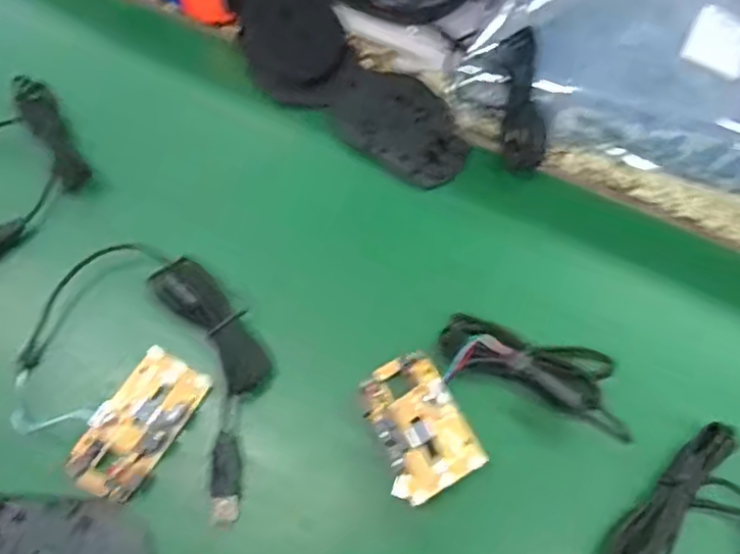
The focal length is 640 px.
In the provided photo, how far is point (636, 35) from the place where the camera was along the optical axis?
43.8 cm

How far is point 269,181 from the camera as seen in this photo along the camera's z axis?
0.677 m

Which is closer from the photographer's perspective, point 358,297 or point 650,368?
point 650,368

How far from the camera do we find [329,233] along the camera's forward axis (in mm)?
697

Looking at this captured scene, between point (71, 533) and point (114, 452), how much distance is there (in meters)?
0.044

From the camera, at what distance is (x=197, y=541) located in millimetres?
372

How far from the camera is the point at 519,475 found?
396mm

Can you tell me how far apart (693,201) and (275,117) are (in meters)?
0.409

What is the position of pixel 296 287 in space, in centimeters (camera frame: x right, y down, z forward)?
(-7.8, 0.9, 70.9)

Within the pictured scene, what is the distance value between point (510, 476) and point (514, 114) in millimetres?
236

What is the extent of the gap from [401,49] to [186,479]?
13.24 inches

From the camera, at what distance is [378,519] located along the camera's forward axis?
38.6 cm

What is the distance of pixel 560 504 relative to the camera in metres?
0.391

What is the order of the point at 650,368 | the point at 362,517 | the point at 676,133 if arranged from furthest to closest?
1. the point at 650,368
2. the point at 676,133
3. the point at 362,517

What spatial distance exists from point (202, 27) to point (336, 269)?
28.4 centimetres

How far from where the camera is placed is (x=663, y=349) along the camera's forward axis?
18.46 inches

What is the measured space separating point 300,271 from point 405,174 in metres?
0.283

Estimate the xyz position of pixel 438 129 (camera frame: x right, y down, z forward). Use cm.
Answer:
(5.0, -10.8, 45.9)

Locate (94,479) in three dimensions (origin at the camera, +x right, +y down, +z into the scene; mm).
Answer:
(-153, 111, 383)

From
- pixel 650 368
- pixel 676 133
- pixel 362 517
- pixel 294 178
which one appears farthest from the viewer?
pixel 294 178

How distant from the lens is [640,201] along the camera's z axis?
0.426 metres

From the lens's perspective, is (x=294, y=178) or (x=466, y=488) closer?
(x=466, y=488)

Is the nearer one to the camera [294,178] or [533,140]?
[533,140]
